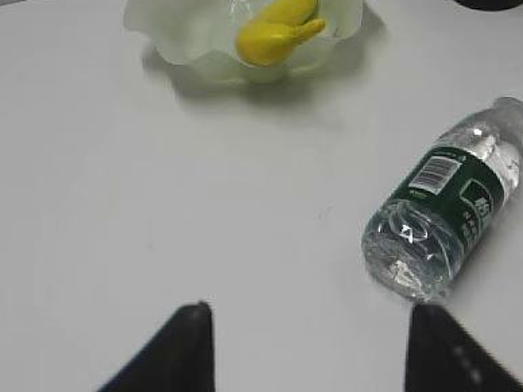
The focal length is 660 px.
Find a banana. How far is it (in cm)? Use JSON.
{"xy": [263, 43], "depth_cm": 48.3}
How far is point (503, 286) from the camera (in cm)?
41.1
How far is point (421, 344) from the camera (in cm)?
10.5
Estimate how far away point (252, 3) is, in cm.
64.5
